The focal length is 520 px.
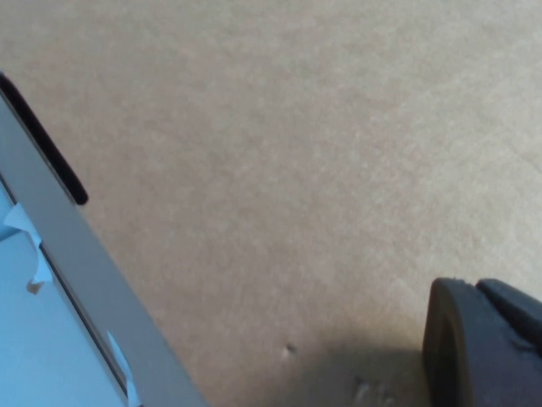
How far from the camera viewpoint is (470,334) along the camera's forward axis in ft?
0.299

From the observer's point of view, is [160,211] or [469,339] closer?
[469,339]

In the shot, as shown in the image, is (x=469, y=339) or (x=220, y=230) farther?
(x=220, y=230)

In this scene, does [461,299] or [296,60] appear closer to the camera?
[461,299]

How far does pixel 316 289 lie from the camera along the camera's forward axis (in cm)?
13.1

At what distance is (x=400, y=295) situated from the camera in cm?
13.1

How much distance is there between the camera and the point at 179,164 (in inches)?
5.87

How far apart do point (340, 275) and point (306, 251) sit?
11 millimetres

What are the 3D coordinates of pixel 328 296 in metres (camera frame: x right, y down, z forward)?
(0.014, 0.023, 0.130)

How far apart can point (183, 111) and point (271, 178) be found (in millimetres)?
36

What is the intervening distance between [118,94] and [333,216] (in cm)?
7.6

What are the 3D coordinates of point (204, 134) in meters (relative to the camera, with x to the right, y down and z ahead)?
(-0.020, -0.021, 0.156)

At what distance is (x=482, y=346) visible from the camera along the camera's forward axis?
0.088 m

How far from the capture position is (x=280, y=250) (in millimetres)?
136

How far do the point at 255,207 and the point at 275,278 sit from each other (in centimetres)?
2.2

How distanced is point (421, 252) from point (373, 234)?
0.013 m

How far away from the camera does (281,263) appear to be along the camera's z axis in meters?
0.134

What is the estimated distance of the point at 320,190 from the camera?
0.482 ft

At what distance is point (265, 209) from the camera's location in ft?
0.468

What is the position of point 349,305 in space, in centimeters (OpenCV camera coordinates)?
(1.9, 2.5, 12.9)

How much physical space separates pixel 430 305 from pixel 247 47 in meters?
0.106
